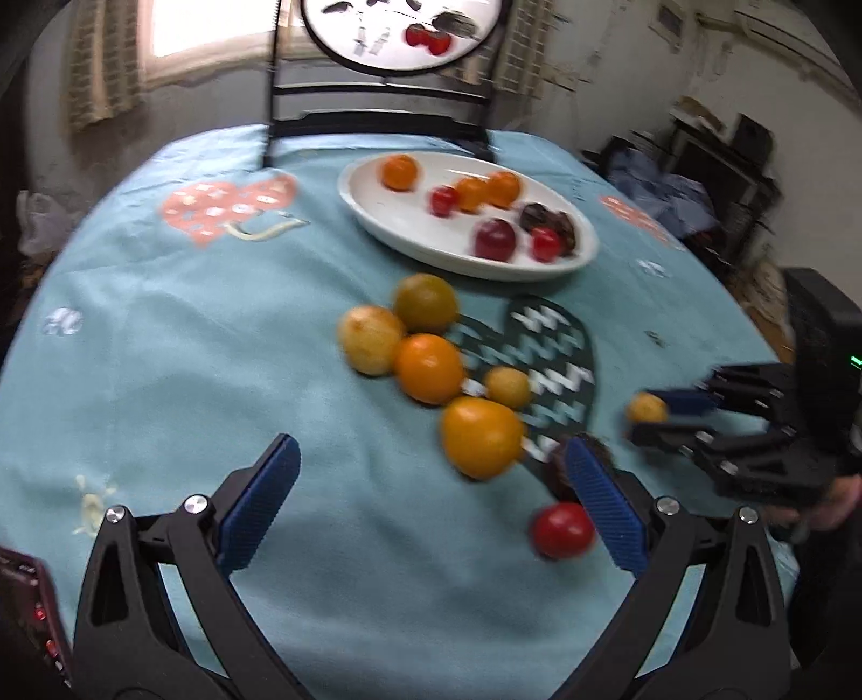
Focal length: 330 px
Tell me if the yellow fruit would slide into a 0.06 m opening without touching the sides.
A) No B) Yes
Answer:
B
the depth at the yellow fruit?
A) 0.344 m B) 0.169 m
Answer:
B
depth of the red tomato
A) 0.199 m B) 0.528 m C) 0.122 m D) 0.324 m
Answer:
C
